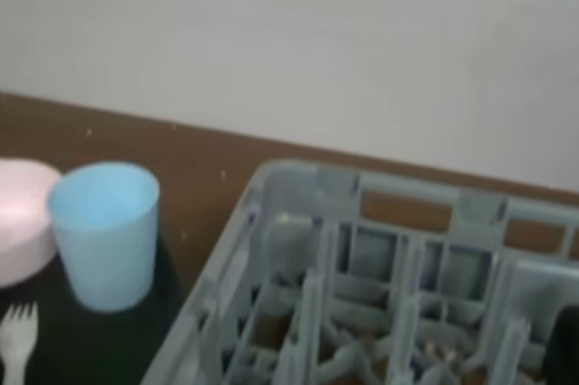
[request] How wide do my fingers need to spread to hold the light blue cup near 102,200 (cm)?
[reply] I'd put it at 6.7 centimetres.
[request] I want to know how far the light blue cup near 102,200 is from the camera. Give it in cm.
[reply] The depth is 48.0 centimetres.
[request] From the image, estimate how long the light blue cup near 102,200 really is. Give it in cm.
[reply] Roughly 10.3 centimetres.
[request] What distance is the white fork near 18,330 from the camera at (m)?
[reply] I'd say 0.430 metres.
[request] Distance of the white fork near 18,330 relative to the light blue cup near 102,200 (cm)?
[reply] My estimate is 10.5 centimetres.
